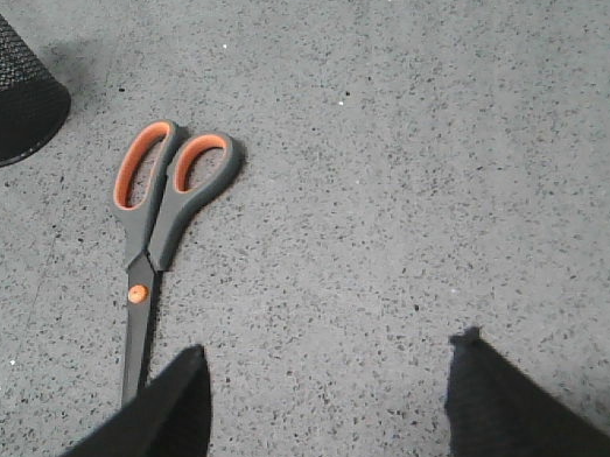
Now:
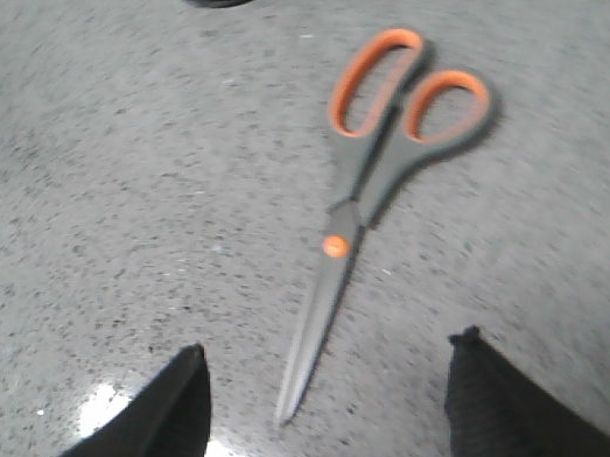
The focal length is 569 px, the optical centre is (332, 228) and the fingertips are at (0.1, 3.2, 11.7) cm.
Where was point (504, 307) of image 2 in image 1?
[279, 282]
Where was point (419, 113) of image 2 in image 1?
[183, 174]
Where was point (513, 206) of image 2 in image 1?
[269, 211]
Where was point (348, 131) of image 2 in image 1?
[132, 206]
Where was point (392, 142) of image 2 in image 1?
[166, 200]
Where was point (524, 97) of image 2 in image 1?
[259, 138]
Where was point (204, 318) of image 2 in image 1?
[40, 402]
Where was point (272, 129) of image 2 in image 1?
[73, 232]
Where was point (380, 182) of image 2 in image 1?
[163, 232]
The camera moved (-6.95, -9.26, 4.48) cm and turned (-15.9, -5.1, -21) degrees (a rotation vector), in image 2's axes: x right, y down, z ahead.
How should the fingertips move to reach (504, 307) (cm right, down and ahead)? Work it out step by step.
In image 1: (279, 282)
Lens distortion: small
With the camera's turn undone = (279, 282) rotated by (15.9, 5.1, 21) degrees = (342, 113)
Disparity in y = 113 - 307 = -194 px
Pixels from centre = 113 - 228 = -115 px
Depth = (focal length * move down - pixels from centre * move ahead) / disparity = (569 * (-9.26) - (-115) * 4.48) / (-194) = (-5268.94 - (-515.2)) / (-194) = -4753.74 / (-194) = 24.5 cm
Right of the camera = (x - centre x) * depth / focal length = (504 - 332) * 24.5 / 569 = 7.4 cm
Down from the camera = (y - centre y) * depth / focal length = (307 - 228) * 24.5 / 569 = 3.4 cm
From the fingertips = (right, down, depth) - fingertips = (7.4, 3.4, 24.5) - (0.1, 3.2, 11.7) = (7.3, 0.2, 12.8) cm
Would closing now pinch that exact spot? no
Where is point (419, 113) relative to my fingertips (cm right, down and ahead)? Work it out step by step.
In image 1: (183, 174)
Lens distortion: small
With the camera's turn undone = (183, 174) rotated by (15.9, 5.1, 21) degrees = (286, -33)
Disparity in y = -33 - 113 = -146 px
Pixels from centre = -33 - 228 = -261 px
Depth = (focal length * move down - pixels from centre * move ahead) / disparity = (569 * (-9.26) - (-261) * 4.48) / (-146) = (-5268.94 - (-1169.28)) / (-146) = -4099.66 / (-146) = 28.1 cm
Right of the camera = (x - centre x) * depth / focal length = (419 - 332) * 28.1 / 569 = 4.3 cm
Down from the camera = (y - centre y) * depth / focal length = (113 - 228) * 28.1 / 569 = -5.7 cm
From the fingertips = (right, down, depth) - fingertips = (4.3, -5.7, 28.1) - (0.1, 3.2, 11.7) = (4.2, -8.9, 16.4) cm
Would closing now pinch that exact spot? no
